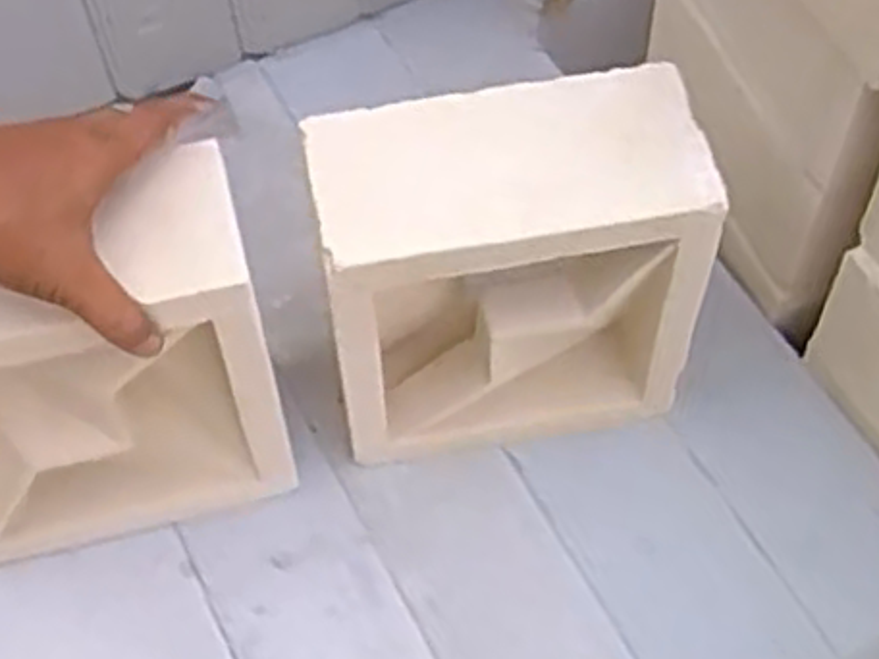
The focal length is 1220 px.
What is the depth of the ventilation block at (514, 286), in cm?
67.8
